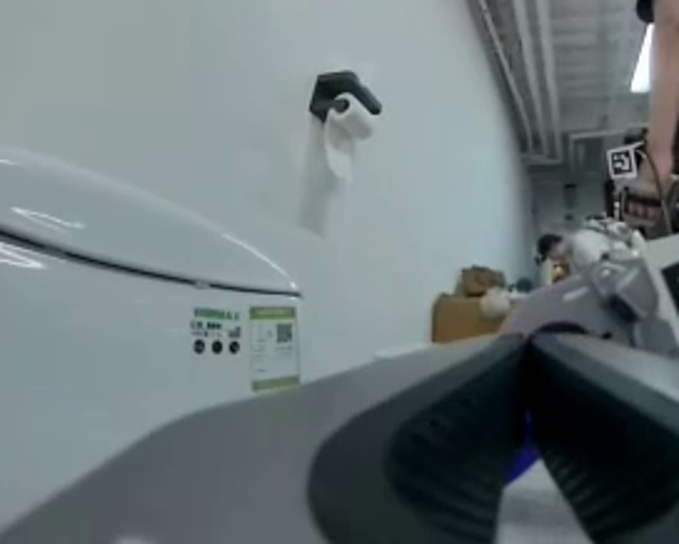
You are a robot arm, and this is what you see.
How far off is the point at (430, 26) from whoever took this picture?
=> Approximately 138.9 centimeters.
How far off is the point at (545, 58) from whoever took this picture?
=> Approximately 223.1 centimeters.
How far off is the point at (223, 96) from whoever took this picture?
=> Approximately 66.5 centimeters.
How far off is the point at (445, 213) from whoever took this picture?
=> Approximately 166.4 centimeters.
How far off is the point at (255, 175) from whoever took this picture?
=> Approximately 75.9 centimeters.
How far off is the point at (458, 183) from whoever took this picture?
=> Approximately 179.9 centimeters.
